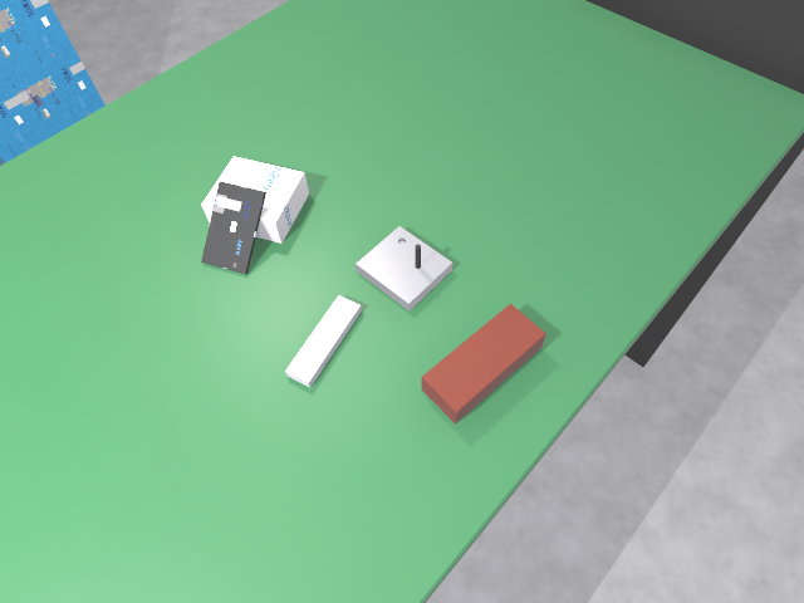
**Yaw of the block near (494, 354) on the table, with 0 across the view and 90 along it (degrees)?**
41

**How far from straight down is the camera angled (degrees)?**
33

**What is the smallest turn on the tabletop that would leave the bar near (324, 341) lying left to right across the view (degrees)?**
62

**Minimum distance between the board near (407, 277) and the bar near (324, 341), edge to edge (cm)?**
2.9

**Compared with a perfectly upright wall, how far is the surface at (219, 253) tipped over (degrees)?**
55

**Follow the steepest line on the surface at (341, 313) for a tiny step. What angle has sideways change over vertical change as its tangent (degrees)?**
90

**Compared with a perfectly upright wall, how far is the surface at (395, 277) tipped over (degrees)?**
90

